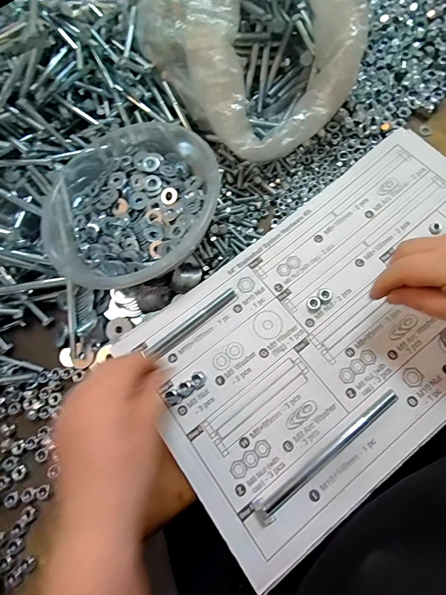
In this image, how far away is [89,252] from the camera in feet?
1.281

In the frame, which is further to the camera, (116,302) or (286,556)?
(116,302)

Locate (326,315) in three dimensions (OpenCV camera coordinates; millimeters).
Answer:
(102, 17, 342)

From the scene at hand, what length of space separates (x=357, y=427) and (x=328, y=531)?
83mm

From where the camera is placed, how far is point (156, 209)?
40.5 centimetres

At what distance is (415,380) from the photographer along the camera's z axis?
30.9 centimetres

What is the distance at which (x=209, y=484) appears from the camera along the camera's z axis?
310 millimetres

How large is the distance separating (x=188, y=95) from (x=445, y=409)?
1.404 ft

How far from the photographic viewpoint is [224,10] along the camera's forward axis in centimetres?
34.3

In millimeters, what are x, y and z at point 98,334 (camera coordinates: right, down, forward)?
(-131, 39, 397)

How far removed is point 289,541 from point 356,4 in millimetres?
496

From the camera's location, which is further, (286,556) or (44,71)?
(44,71)

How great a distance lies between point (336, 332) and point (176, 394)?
160 mm

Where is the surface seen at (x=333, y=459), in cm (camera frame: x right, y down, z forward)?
(9.5, 13.7, 30.2)

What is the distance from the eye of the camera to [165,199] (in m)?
0.405

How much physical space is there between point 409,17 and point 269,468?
23.45 inches

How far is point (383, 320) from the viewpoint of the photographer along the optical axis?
0.330 m

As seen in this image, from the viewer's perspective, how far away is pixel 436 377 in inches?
12.04

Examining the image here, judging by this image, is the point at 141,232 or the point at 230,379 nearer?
the point at 230,379

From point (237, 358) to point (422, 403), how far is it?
16.8 centimetres

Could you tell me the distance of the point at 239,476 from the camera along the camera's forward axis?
0.309 m
